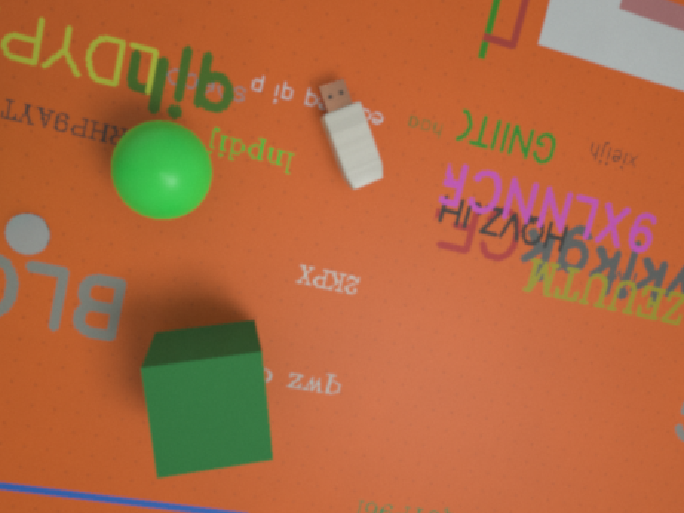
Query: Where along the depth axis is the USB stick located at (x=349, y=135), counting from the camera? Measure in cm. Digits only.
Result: 24.0
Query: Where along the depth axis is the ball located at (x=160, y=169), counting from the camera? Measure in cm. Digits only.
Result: 19.6
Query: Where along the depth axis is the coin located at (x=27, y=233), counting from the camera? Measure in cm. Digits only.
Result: 22.3
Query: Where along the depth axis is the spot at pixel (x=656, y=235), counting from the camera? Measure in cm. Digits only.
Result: 29.4
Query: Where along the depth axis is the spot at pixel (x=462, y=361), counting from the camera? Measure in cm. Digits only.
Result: 28.1
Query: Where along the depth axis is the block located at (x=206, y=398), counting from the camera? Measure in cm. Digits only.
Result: 20.7
